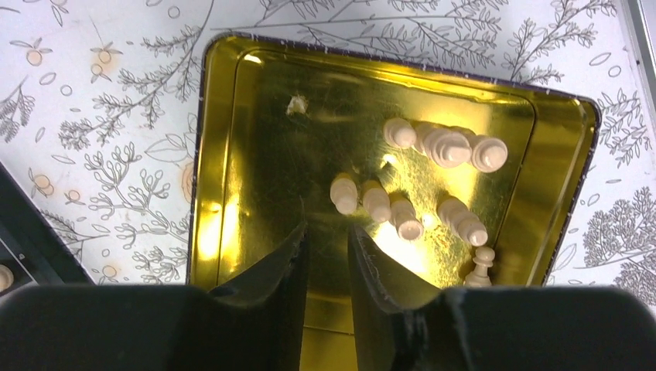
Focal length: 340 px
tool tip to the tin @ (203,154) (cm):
6.5
